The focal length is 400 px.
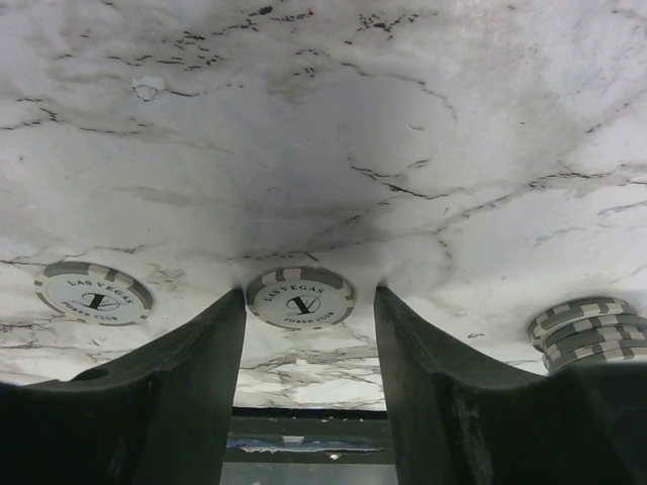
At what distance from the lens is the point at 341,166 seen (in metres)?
0.102

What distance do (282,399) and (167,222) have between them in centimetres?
15.8

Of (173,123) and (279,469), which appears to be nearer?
(173,123)

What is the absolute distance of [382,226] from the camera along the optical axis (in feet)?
0.395

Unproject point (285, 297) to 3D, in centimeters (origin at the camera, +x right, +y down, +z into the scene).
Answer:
(-1.5, 1.9, 14.4)

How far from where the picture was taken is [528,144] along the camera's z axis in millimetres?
97

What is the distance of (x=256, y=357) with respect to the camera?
0.192m

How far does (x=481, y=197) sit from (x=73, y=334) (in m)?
0.177

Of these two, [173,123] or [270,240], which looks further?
[270,240]

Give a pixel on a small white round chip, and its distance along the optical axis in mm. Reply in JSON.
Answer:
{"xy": [300, 297], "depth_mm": 144}

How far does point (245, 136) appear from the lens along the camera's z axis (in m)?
0.095

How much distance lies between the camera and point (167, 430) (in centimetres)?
7.6

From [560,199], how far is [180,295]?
0.431 ft

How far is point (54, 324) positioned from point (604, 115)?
0.206m

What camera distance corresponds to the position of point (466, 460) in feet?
0.199

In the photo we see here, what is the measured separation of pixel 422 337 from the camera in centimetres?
9.4

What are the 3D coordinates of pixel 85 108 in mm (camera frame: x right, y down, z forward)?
(-55, -31, 89)

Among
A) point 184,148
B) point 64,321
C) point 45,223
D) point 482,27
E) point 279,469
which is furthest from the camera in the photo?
point 279,469
